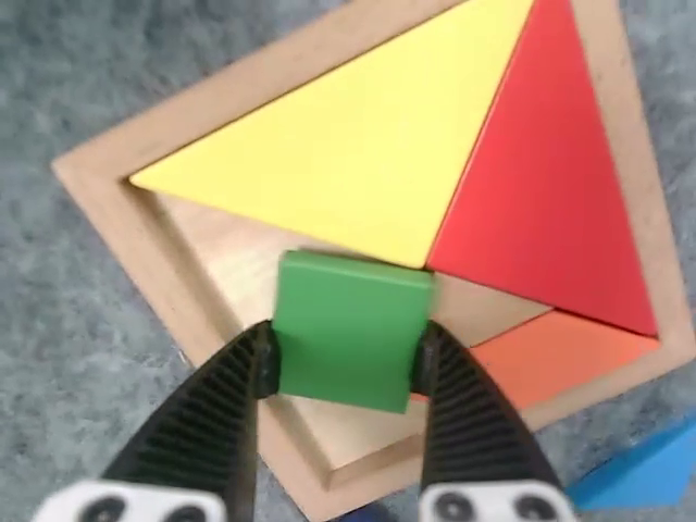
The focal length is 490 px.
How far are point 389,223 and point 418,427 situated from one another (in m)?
0.066

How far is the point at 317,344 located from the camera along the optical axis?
0.389 ft

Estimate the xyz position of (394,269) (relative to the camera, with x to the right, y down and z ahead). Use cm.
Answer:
(1.2, 0.3, 11.7)

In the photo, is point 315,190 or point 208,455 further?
point 315,190

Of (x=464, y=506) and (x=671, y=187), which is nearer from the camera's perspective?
(x=464, y=506)

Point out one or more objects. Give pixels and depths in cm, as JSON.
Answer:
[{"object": "large red triangle", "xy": [548, 196], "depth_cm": 11.8}, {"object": "square wooden tray", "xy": [103, 178], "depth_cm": 10.8}, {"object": "large yellow triangle", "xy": [359, 141], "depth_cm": 10.9}]

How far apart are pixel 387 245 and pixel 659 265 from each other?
0.072 m

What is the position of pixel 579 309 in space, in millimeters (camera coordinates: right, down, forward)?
(62, 14, 129)

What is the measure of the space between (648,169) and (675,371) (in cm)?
7.4

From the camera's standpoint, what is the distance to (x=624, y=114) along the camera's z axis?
113mm

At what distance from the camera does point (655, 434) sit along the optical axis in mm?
154

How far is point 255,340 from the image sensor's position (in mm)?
111

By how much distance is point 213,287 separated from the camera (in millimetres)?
126

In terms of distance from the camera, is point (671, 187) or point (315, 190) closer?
point (315, 190)

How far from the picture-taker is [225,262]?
0.407 ft

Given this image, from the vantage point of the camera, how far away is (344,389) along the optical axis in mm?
123

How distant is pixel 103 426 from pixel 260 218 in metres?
0.078

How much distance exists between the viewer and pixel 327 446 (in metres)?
0.145
